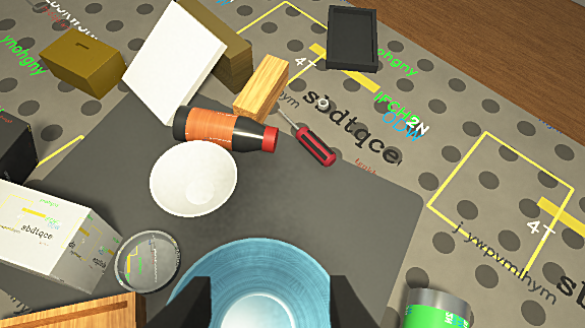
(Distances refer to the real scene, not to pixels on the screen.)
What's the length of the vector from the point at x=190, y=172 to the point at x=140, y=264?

~0.107 m

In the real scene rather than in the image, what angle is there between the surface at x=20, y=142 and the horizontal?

~64 deg

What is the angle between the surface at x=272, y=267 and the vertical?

~45 deg

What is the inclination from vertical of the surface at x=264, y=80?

~90 deg

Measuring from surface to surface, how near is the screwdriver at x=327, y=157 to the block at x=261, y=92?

~0.011 m

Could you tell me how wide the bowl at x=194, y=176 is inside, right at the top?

~0.083 m

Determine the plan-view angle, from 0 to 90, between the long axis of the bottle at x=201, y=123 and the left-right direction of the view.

~11 deg

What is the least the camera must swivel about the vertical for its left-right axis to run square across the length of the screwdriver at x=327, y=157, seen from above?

~44 deg

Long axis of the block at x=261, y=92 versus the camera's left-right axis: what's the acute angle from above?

~66 deg

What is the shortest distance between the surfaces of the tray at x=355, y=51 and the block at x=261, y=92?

~0.058 m

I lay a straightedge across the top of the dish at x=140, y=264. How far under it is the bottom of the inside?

~0.015 m

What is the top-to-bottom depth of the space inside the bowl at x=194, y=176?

~0.036 m

